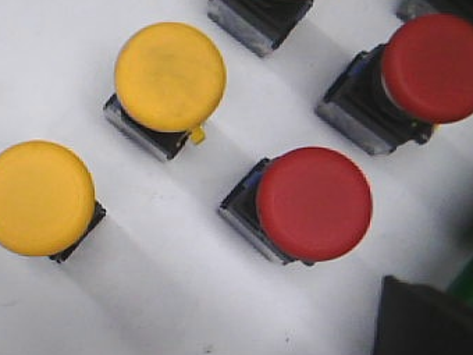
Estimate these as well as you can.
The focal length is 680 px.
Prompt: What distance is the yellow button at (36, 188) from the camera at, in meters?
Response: Roughly 0.222 m

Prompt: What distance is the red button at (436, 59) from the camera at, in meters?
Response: Roughly 0.236 m

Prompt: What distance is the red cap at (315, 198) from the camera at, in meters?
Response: Roughly 0.229 m

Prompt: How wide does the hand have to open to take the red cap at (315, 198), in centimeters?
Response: Roughly 3.8 cm

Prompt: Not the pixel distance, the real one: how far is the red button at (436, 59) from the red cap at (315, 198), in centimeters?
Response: Roughly 6.4 cm

